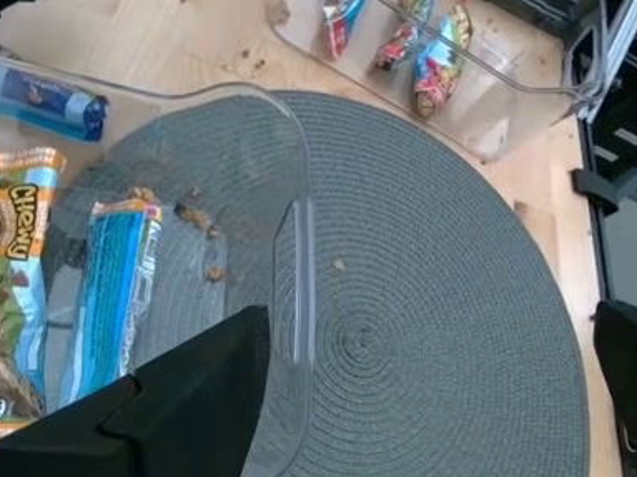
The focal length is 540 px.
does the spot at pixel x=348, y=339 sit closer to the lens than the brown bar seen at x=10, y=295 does nope
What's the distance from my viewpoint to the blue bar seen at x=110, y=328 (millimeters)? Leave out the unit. 263
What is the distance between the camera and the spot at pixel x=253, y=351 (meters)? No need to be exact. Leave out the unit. 0.10
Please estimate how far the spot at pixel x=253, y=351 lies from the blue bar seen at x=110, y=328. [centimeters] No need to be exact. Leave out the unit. 19
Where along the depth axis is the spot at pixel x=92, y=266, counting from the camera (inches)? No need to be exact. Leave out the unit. 11
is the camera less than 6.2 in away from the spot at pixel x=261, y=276 nope
